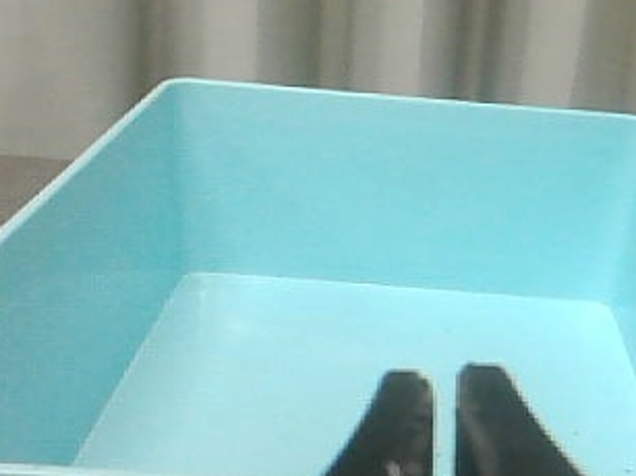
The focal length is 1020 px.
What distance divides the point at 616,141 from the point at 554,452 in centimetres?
42.0

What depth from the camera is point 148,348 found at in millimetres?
461

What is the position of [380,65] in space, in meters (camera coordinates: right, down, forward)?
(0.041, -0.115, 0.677)

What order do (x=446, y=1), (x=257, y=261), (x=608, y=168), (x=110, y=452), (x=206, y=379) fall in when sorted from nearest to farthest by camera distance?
(x=110, y=452), (x=206, y=379), (x=608, y=168), (x=257, y=261), (x=446, y=1)

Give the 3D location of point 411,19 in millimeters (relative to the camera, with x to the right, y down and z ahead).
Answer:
(60, -141, 653)

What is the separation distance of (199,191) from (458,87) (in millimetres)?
240

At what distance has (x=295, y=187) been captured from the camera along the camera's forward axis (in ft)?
1.678

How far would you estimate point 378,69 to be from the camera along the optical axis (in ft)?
2.229

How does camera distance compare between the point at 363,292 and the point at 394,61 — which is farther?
the point at 394,61

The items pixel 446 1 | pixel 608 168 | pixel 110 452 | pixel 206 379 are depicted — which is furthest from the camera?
pixel 446 1

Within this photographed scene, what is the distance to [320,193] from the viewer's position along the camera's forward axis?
20.11 inches

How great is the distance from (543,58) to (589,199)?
19.0cm

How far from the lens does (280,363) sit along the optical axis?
1.484ft

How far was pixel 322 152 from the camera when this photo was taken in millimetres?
504

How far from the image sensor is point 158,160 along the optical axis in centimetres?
47.9

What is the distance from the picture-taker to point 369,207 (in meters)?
0.511

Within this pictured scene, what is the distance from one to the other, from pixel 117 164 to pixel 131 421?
0.333ft

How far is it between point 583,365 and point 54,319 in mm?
231

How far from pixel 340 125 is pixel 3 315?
22.0cm

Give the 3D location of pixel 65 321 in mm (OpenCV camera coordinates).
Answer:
(-87, 29, 371)

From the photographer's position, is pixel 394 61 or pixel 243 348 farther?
pixel 394 61

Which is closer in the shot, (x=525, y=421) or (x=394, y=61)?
(x=525, y=421)

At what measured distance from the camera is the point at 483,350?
467 mm
